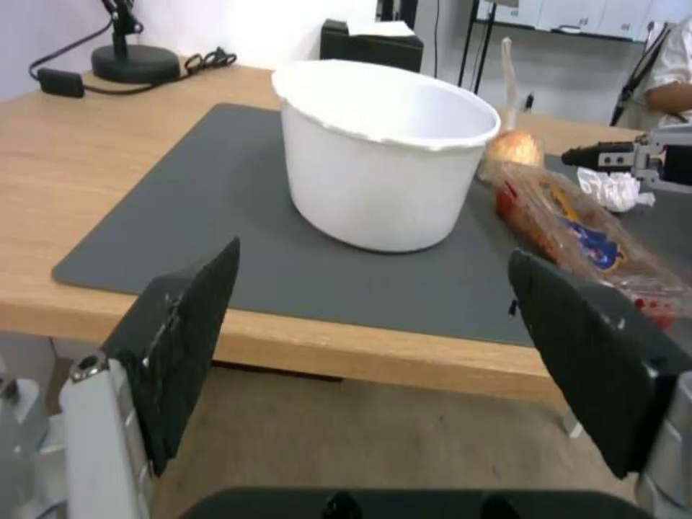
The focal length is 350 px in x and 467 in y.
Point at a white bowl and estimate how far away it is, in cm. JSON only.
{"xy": [373, 168], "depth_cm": 28.9}
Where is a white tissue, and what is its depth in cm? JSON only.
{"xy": [616, 189], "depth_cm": 46.6}
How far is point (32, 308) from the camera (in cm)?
25.2
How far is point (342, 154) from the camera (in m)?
0.29
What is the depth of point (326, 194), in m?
0.32
